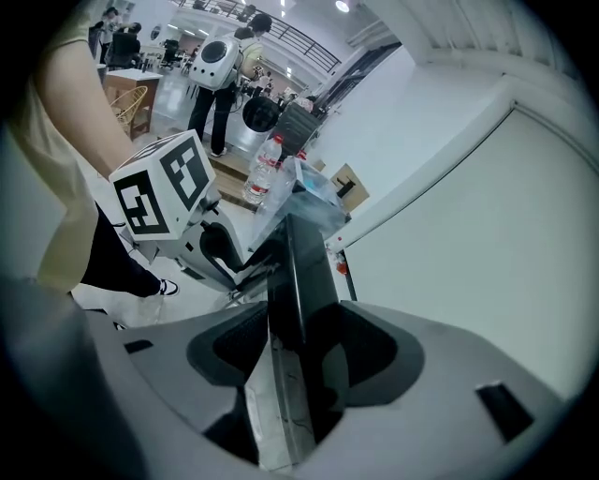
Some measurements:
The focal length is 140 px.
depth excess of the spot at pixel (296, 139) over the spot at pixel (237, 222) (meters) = 0.44
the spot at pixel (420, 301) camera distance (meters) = 0.65
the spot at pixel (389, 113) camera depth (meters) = 1.04
